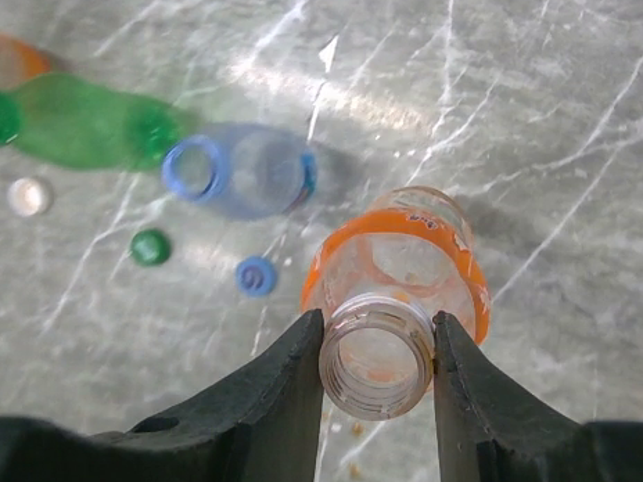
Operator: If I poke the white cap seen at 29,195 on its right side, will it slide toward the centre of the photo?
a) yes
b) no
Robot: b
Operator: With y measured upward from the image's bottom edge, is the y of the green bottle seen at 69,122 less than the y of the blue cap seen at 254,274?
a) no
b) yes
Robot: a
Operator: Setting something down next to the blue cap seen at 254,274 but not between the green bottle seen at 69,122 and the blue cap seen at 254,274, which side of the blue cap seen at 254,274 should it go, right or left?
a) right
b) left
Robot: a
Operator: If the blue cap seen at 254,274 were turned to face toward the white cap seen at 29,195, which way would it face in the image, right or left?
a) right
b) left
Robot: b
